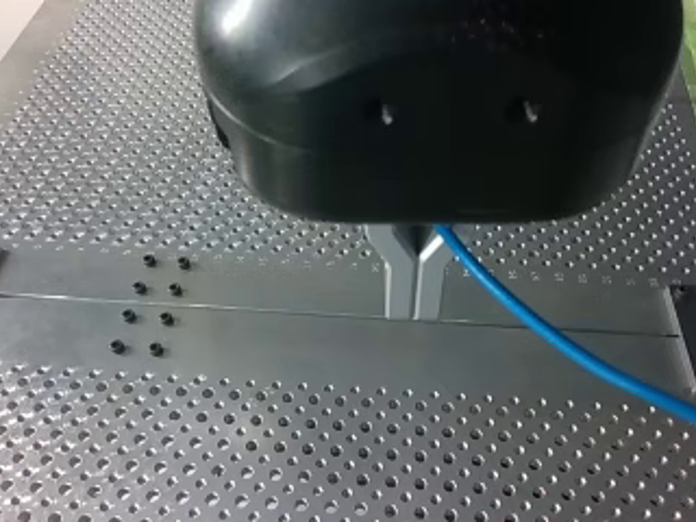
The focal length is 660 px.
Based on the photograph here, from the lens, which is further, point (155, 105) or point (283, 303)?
point (155, 105)

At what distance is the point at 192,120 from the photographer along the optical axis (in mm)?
715

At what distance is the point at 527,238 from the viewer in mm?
601

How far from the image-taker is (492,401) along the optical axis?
490 millimetres

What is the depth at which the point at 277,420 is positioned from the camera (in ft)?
1.57

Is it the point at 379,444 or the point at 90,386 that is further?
the point at 90,386

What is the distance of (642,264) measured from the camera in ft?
1.90

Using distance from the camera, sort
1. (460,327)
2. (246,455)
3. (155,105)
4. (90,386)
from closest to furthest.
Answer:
(246,455) → (90,386) → (460,327) → (155,105)

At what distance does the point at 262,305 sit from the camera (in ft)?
1.80

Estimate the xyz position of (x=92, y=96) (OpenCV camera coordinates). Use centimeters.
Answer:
(-28.1, -18.0, 74.2)

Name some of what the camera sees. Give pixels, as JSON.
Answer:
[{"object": "blue cable", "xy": [570, 355]}]

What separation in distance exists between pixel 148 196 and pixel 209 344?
0.19 m

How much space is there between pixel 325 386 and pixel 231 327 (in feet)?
0.31

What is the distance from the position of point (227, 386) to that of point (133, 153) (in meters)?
0.30

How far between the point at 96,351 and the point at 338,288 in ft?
0.65

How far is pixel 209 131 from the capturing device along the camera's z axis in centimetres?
70.2

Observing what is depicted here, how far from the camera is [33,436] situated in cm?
47.4

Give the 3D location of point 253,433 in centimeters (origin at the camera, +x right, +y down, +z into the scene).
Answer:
(-6.8, 12.4, 47.3)
